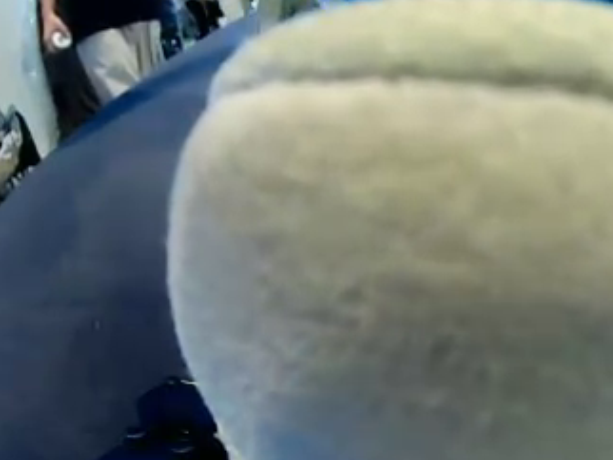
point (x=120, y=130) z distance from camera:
0.372 meters.
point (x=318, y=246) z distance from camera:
0.039 meters.
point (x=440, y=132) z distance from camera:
0.033 meters.
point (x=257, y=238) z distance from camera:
0.042 meters.
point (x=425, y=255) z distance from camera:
0.035 meters.
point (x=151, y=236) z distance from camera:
0.221 meters.
